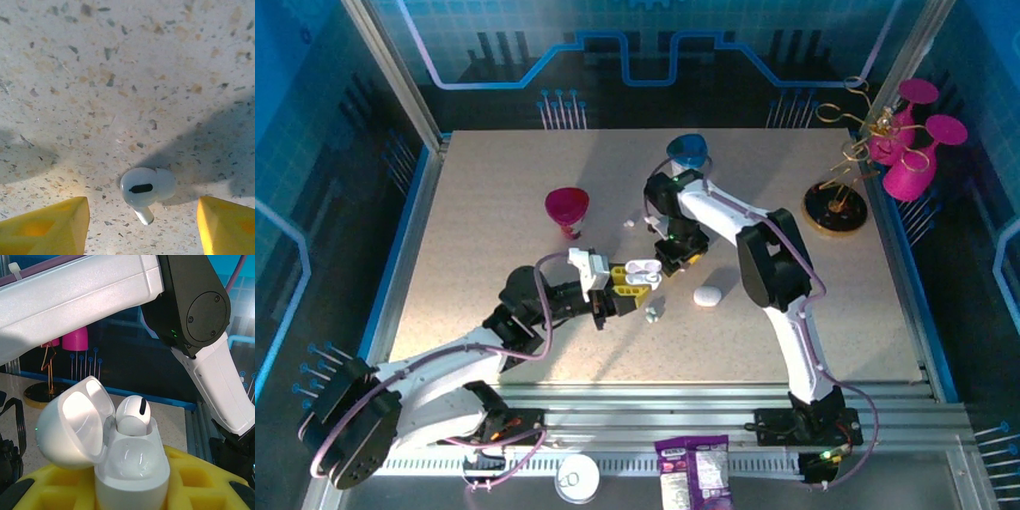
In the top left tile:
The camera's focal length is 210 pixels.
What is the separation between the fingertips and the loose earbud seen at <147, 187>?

1.7 cm.

